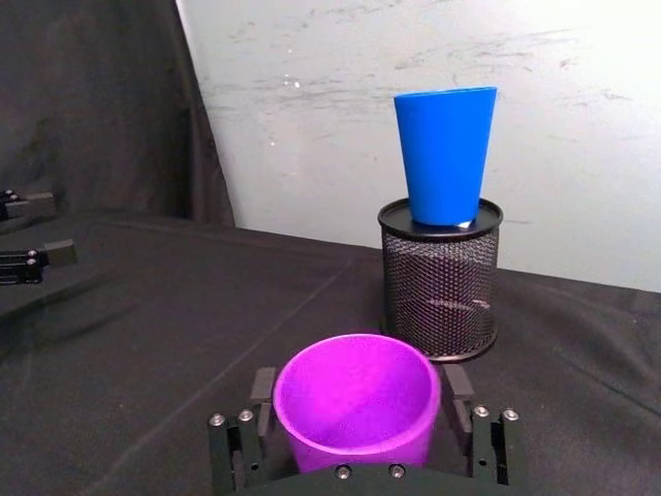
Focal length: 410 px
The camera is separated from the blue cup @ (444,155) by twenty-four centimetres.
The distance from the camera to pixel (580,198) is fifty-seven centimetres.
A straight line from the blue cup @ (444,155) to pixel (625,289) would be twenty-three centimetres long.
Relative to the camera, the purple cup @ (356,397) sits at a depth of seventeen centimetres.
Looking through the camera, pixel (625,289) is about thirty-five centimetres away.
